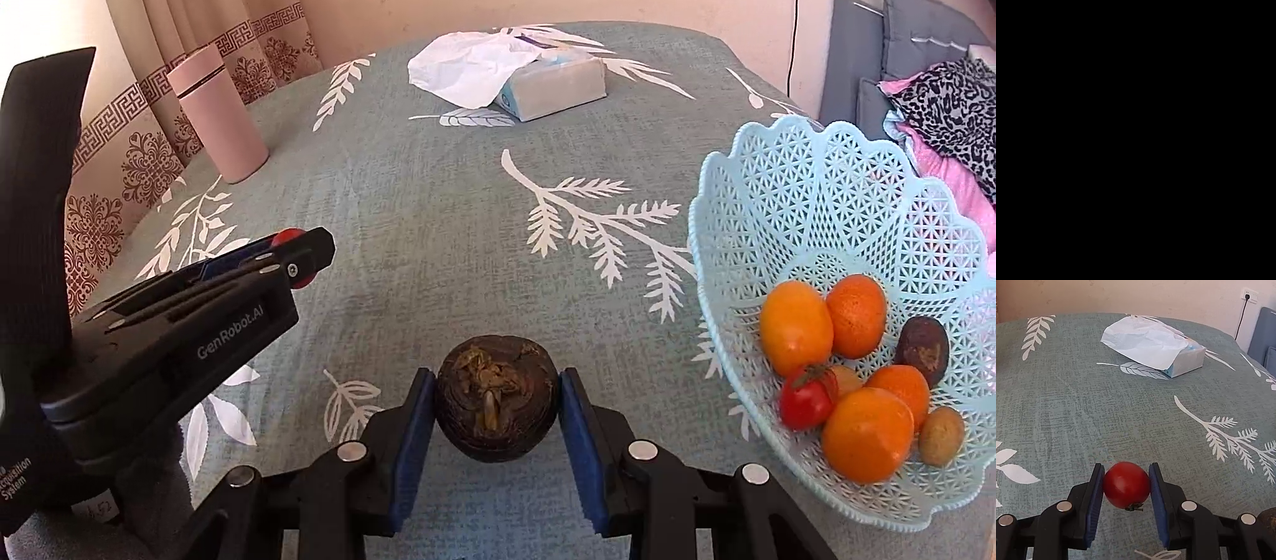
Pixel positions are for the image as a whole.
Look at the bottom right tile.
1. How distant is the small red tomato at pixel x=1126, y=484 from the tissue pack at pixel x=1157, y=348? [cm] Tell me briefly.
That's roughly 21.6cm.
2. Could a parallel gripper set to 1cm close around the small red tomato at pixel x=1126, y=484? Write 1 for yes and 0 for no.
0
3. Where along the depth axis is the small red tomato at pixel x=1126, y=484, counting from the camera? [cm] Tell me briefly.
About 10.7cm.
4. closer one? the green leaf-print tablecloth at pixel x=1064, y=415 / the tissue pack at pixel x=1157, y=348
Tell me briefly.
The green leaf-print tablecloth, by the look of it.
